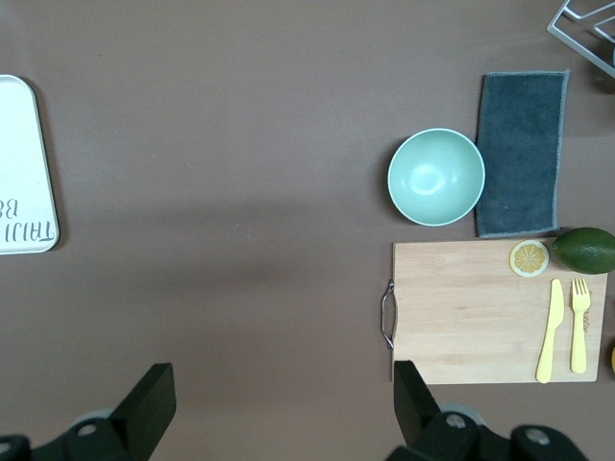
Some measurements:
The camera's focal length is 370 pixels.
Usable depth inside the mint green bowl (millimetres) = 36
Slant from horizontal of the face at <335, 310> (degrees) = 0
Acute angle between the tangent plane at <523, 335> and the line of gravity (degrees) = 90
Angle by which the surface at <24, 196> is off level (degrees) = 1
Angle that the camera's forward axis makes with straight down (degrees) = 10
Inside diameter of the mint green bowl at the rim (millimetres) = 123
